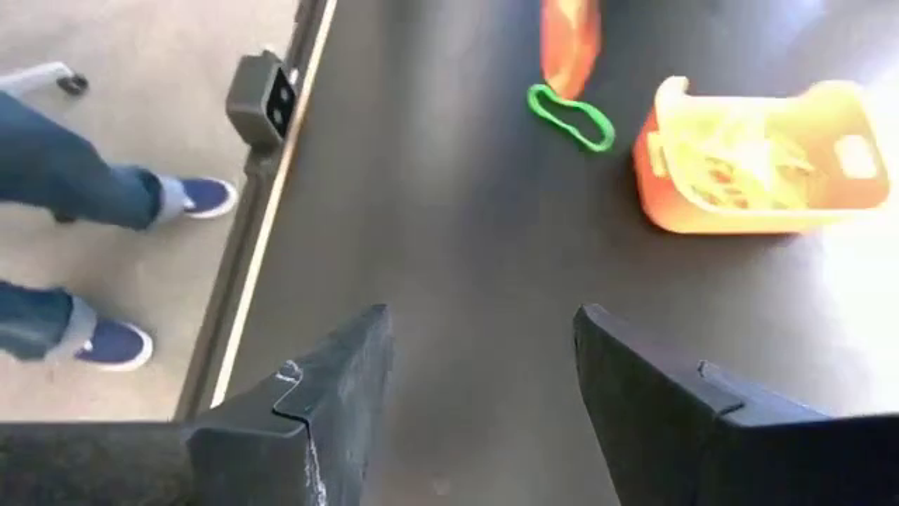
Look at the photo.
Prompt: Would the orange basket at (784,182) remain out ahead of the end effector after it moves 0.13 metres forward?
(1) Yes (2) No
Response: (1) Yes

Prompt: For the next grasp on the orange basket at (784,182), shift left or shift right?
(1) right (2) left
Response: (1) right

